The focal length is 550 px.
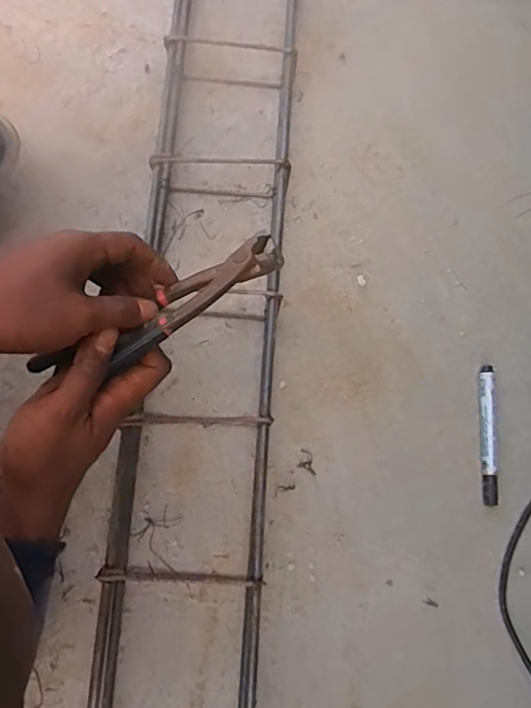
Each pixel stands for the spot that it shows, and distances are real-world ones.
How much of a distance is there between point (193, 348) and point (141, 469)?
13.6 cm

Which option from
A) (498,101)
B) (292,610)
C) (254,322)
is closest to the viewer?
(292,610)

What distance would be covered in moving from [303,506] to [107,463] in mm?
206

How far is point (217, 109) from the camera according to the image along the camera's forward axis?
0.657 metres

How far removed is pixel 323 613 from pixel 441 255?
0.404 metres

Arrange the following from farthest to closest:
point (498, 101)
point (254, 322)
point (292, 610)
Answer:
point (498, 101) → point (254, 322) → point (292, 610)

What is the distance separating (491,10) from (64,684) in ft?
2.995

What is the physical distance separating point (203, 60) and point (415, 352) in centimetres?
43.0

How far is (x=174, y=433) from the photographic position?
0.568 m

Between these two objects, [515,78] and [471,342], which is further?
[515,78]

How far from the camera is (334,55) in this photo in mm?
677

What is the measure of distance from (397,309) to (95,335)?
14.08 inches

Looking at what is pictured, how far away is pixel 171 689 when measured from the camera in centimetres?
51.3

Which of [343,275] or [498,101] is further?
[498,101]

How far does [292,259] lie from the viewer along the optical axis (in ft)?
2.012

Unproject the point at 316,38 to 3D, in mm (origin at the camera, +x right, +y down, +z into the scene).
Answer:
(64, -394, 683)

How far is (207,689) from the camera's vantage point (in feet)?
1.682

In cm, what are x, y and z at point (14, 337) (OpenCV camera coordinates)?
(-15.4, -1.0, 33.6)

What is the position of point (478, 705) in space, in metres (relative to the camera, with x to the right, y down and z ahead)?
(0.214, 0.352, 0.548)

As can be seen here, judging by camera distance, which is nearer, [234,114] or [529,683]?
[529,683]

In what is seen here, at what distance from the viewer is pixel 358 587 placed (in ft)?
1.774

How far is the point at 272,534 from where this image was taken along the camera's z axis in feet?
1.796

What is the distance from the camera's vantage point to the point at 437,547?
21.81 inches
